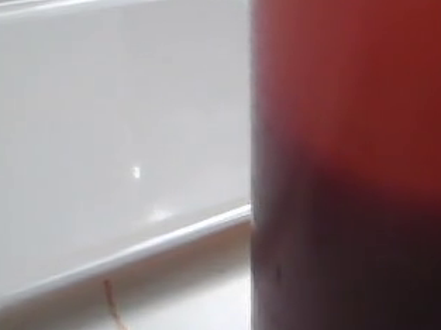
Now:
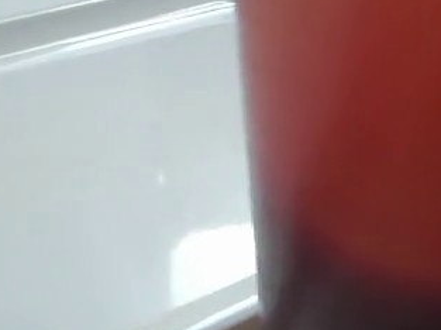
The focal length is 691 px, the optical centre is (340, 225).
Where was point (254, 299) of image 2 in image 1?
[194, 229]
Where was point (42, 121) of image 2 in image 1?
[7, 68]
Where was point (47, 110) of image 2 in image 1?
[13, 58]
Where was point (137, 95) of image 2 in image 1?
[102, 50]
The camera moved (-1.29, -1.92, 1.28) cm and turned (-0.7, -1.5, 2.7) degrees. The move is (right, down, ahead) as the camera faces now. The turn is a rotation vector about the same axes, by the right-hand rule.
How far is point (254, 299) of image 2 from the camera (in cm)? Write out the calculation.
Match in image 1: (194, 229)
Lens distortion: small
Without the rotation = (194, 229) rotated by (0.7, 1.5, -2.7) degrees = (213, 227)
Shift in y = 227 − 299 = -72 px
Pixels from centre = 227 − 225 = 2 px
Depth = (focal length × move down − pixels from centre × move ahead) / shift = (691 × (-1.92) − 2 × 1.28) / (-72) = (-1326.72 − 2.56) / (-72) = -1329.28 / (-72) = 18.5 cm
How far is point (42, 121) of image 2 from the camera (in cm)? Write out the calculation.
Match in image 1: (7, 68)
Lens distortion: too large to triangulate
Estimated depth ≈ 25.1 cm
